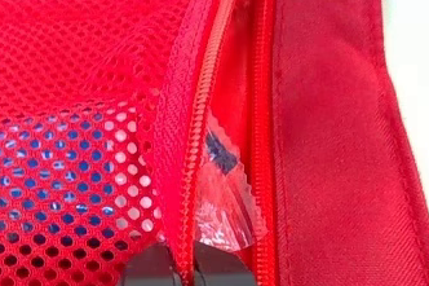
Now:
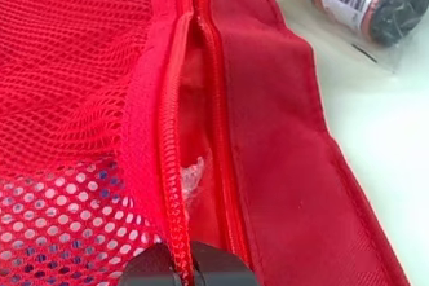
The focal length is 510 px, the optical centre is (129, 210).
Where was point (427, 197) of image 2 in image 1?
out of view
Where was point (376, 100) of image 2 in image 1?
out of view
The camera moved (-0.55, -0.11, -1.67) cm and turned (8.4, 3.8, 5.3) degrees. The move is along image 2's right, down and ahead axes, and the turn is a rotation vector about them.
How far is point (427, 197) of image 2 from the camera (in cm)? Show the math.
Same point in image 1: out of view, so can't triangulate
Depth by eye ≈ 14.0 cm
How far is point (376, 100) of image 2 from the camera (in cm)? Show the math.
Same point in image 1: out of view, so can't triangulate
Depth by eye ≈ 16.9 cm
